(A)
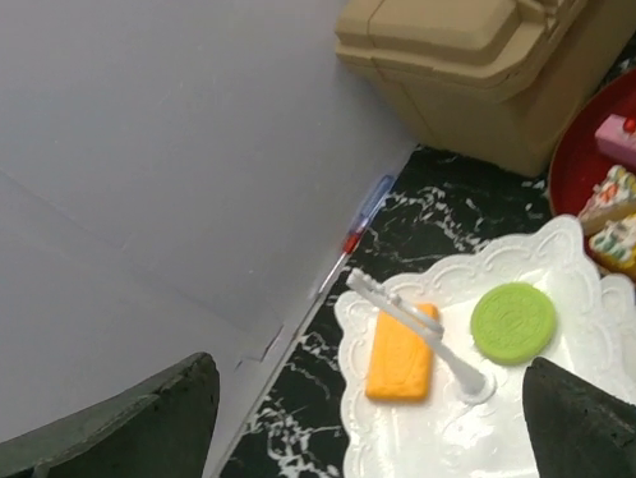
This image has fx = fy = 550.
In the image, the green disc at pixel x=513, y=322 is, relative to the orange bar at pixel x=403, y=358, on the right.
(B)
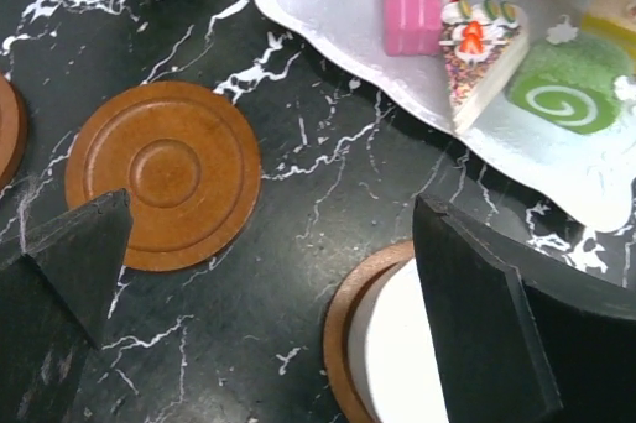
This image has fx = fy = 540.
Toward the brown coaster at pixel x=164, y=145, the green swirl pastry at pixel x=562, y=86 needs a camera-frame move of 22.0 centimeters left, 3.2 centimeters down and 1.9 centimeters forward.
